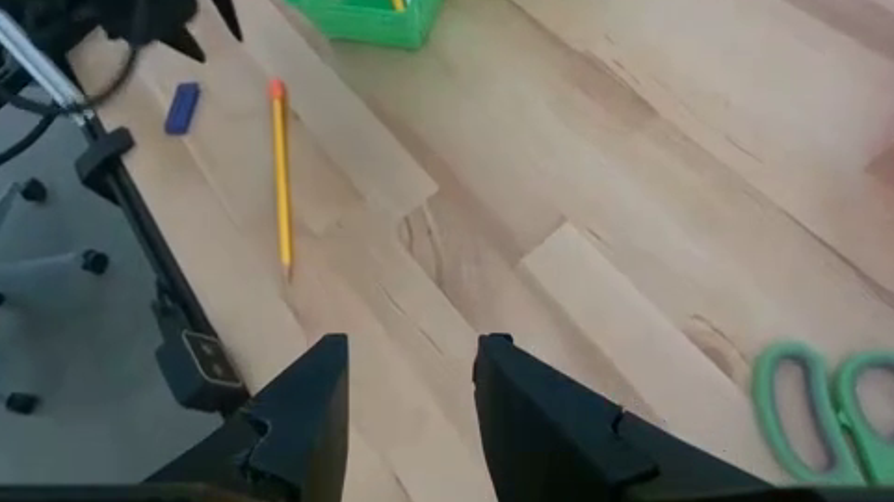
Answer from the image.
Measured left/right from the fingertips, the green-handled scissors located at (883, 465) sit 24.0 cm right.
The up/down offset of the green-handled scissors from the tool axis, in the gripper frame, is 14.0 cm down.
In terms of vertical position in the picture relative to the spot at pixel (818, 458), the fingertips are further up.
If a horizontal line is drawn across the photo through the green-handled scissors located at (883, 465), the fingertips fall above it.
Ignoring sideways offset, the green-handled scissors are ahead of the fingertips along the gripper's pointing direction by 13.8 cm.
